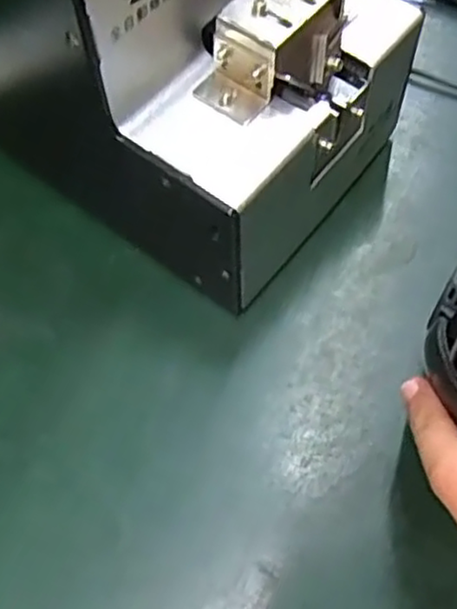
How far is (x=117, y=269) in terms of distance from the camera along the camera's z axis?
306mm

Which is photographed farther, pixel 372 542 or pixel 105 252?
pixel 105 252

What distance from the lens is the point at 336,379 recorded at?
279 millimetres

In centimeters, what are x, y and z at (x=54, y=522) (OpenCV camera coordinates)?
(-6.1, 7.5, 26.2)

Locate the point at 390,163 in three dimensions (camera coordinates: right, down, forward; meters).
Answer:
(0.079, -0.068, 0.325)

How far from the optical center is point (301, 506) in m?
0.259

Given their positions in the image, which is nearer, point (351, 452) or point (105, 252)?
point (351, 452)

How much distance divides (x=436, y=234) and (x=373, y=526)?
0.415 feet

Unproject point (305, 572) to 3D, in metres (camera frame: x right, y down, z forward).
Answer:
(0.027, 0.090, 0.249)

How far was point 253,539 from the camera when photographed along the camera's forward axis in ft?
0.838

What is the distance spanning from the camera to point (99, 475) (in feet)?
0.884

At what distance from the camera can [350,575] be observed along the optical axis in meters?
0.247

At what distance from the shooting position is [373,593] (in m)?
0.244

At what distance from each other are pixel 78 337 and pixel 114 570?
0.091 meters

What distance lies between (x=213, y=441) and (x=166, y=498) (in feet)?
0.086

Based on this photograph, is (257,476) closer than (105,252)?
Yes

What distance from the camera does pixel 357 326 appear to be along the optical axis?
0.948 ft

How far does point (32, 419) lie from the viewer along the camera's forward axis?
28.1cm

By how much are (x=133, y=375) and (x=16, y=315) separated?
6.0 centimetres

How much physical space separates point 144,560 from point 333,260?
13.9 centimetres

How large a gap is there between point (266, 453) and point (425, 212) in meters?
0.130
